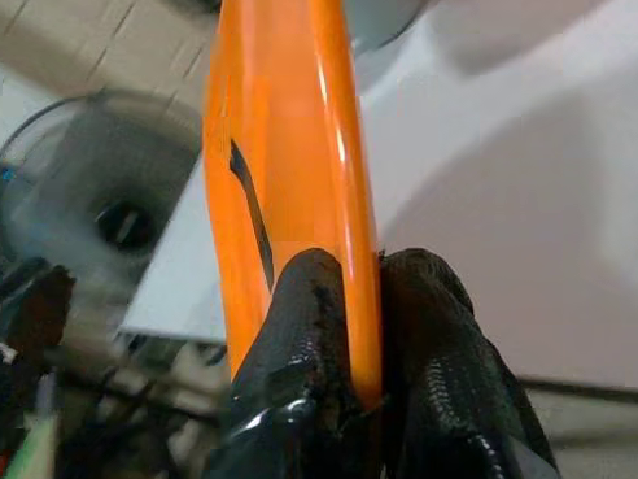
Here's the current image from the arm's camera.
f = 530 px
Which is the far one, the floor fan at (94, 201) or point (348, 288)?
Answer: The floor fan at (94, 201).
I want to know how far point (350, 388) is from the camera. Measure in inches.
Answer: Around 2.5 in.
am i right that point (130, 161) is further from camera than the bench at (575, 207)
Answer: Yes.
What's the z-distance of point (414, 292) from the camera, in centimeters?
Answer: Around 7.5 cm.
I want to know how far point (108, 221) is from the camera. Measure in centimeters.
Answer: Around 96.0 cm.
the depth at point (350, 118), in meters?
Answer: Around 0.070 m.
